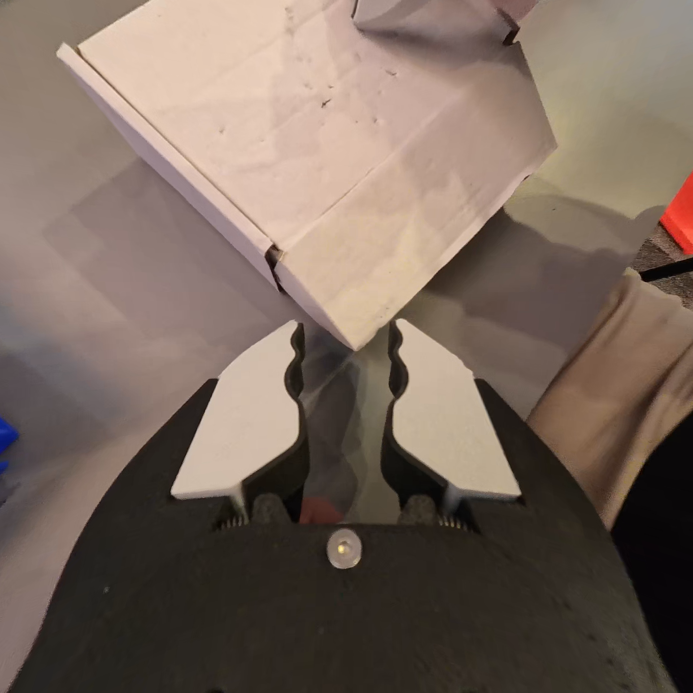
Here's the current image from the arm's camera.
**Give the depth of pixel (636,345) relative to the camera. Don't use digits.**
Twenty centimetres

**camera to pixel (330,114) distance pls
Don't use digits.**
Twelve centimetres

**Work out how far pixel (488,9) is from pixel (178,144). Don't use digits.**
Fifteen centimetres

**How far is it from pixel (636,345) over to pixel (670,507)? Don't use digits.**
Ten centimetres

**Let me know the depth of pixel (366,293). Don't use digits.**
Twelve centimetres

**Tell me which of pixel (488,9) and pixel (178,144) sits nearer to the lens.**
Pixel (178,144)

